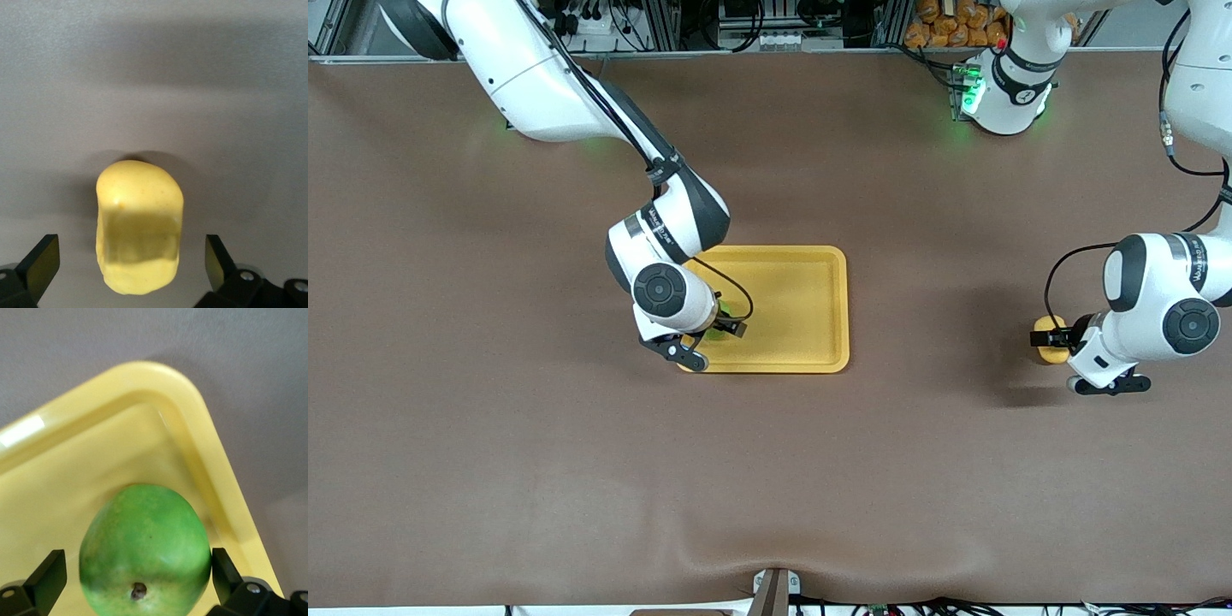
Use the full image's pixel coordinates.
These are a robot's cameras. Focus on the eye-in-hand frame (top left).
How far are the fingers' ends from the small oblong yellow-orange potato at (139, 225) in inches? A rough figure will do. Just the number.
2
